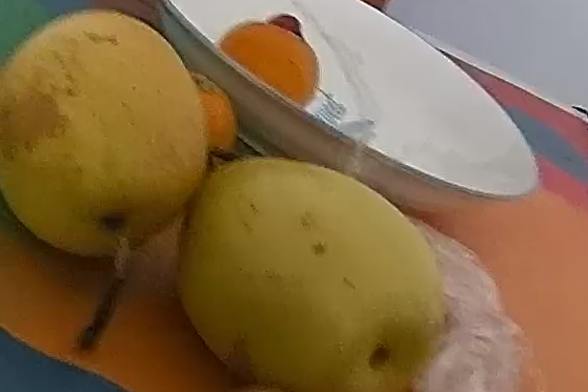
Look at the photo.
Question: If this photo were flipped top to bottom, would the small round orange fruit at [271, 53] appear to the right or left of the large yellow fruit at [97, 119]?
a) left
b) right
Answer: b

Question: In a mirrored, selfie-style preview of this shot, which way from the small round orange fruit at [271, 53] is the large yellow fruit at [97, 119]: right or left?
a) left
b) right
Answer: b

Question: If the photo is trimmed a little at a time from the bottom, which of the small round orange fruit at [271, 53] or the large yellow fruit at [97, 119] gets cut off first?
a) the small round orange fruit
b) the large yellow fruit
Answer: b

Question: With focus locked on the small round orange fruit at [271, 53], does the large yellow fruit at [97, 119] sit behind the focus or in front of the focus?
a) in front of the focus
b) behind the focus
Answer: a

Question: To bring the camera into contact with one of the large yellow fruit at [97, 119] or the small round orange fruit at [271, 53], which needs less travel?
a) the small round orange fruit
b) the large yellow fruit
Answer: b

